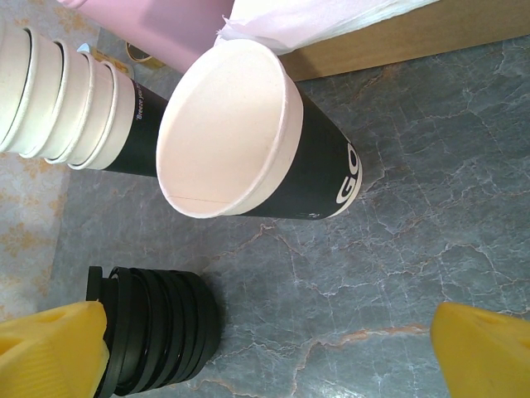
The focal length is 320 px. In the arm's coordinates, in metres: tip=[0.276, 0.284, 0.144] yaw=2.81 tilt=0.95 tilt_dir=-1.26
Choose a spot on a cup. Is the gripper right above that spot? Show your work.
Cup: pixel (43, 82)
Where the gripper would land: (409, 299)
Offset right in the image ≈ -0.151 m
Offset up in the image ≈ 0.129 m
Image right, in the arm's axes = (cos(yaw), sin(yaw)) = (cos(2.81), sin(2.81)) = (-0.946, 0.326)
Image up, in the arm's axes = (-sin(yaw), cos(yaw)) = (-0.326, -0.946)
Move = offset right × image right + offset up × image up = -0.151 × (-0.946, 0.326) + 0.129 × (-0.326, -0.946) = (0.101, -0.171) m
Target = tip + move = (0.276, 0.284) + (0.101, -0.171) = (0.377, 0.113) m
Distance to move = √(0.101² + (-0.171)²) = 0.199 m
Lined up (within 0.02 m)? 0.199 ≥ 0.02, so no
